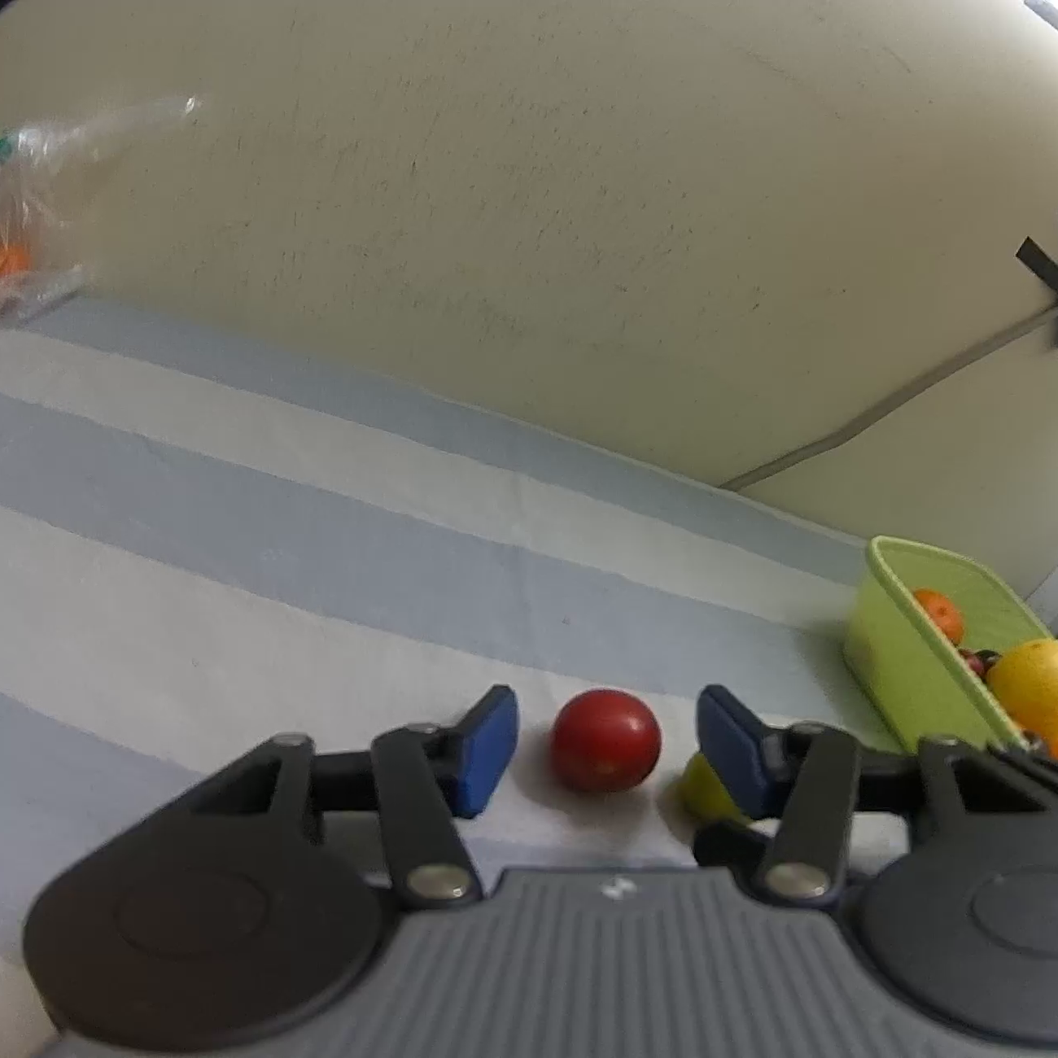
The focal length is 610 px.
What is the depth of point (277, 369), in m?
0.257
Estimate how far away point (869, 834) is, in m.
0.192
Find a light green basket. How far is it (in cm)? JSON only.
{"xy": [908, 666], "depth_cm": 24.1}
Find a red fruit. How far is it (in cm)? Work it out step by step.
Position in the image: (605, 740)
Endpoints: (550, 741), (661, 741)
Size in the image = 661 - 550 = 111 px
Real size: about 3.0 cm
Depth = focal length * real size / size in the image = 610 * 3.0 / 111 = 16.5 cm
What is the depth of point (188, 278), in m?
0.240
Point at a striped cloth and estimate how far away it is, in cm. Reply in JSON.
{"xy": [212, 541], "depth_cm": 16.3}
